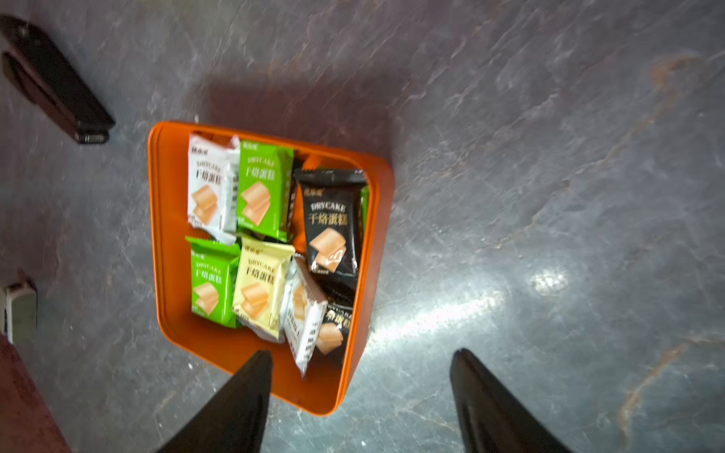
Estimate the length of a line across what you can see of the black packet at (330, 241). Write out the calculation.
True span ≈ 9.4 cm
Edge pixels: (330, 169), (330, 291)
Span in the image = 291 - 169 = 122 px
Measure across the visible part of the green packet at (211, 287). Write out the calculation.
True span ≈ 7.4 cm
Edge pixels: (210, 320), (213, 241)
Span in the image = √((213 - 210)² + (320 - 241)²) = 79 px
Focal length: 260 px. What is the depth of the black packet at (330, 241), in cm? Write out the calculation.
Depth = focal length × true span / span in the image = 260 × 9.4 / 122 = 20.0 cm
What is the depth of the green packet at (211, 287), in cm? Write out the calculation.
Depth = focal length × true span / span in the image = 260 × 7.4 / 79 = 24.4 cm
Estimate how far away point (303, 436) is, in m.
0.29
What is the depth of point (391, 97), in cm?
18.8
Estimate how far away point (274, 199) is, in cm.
20.4
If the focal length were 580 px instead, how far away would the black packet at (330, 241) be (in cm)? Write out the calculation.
Depth = focal length × true span / span in the image = 580 × 9.4 / 122 = 44.7 cm
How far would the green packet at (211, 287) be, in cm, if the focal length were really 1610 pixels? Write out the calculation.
Depth = focal length × true span / span in the image = 1610 × 7.4 / 79 = 150.8 cm
